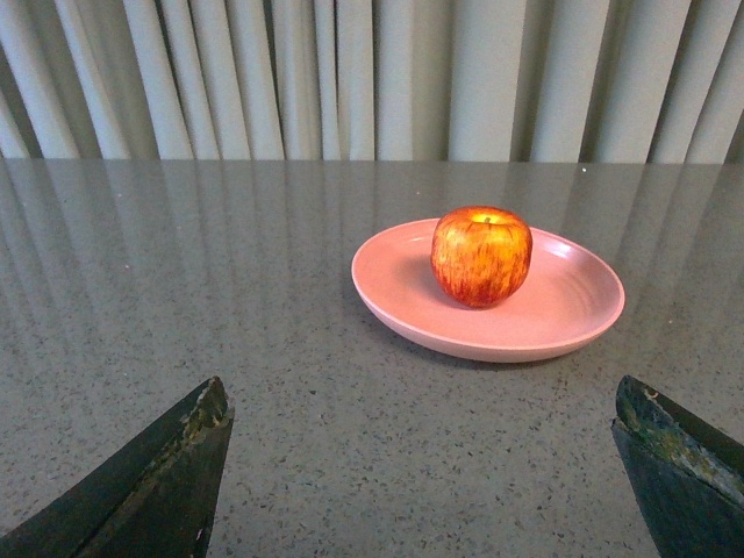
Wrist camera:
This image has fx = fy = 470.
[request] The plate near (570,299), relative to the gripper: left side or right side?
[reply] Right, judging by the image.
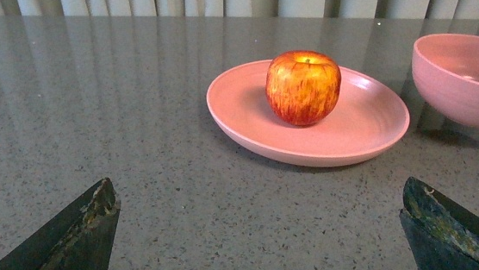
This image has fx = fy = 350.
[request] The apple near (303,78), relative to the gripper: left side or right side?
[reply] Right, judging by the image.
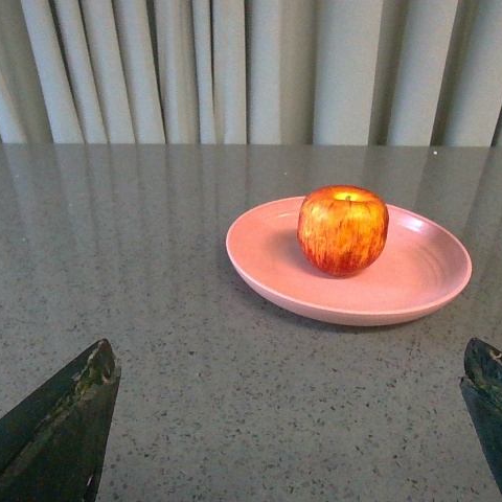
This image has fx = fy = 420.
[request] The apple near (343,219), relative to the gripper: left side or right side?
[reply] Right, judging by the image.
